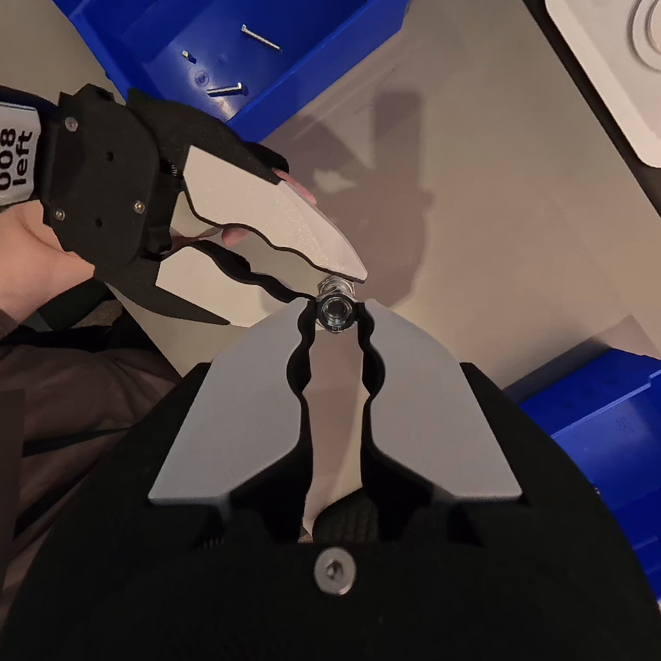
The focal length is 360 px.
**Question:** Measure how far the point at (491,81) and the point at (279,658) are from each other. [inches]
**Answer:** Roughly 18.6 inches in a straight line.

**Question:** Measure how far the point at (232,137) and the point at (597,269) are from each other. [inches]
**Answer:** Roughly 16.5 inches in a straight line.

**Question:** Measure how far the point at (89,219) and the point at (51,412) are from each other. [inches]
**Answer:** Roughly 14.1 inches in a straight line.

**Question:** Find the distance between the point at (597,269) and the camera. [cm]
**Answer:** The depth is 38.9 centimeters.

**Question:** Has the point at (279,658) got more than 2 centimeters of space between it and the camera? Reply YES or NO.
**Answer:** YES

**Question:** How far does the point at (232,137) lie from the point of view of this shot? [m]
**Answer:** 0.146 meters from the camera.

